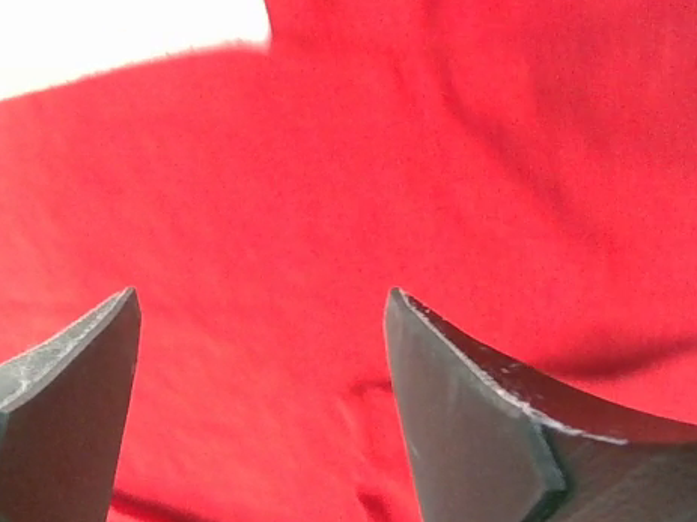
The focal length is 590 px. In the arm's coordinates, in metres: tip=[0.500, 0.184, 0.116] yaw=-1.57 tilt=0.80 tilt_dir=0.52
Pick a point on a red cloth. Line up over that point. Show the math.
Red cloth: pixel (493, 115)
Where the gripper would land: (376, 231)
Error right in the image ≈ 0.042 m
Error up in the image ≈ 0.047 m
Image right, in the arm's axes = (cos(yaw), sin(yaw)) = (cos(-1.57), sin(-1.57)) = (0.001, -1.000)
Image up, in the arm's axes = (-sin(yaw), cos(yaw)) = (1.000, 0.001)
Move = error right × image right + error up × image up = 0.042 × (0.001, -1.000) + 0.047 × (1.000, 0.001) = (0.047, -0.042) m
New position = tip + move = (0.500, 0.184) + (0.047, -0.042) = (0.547, 0.142) m
Distance to move = √(0.047² + (-0.042)²) = 0.063 m
Lined up before the move (within 0.02 m)? 0.063 ≥ 0.02, so no
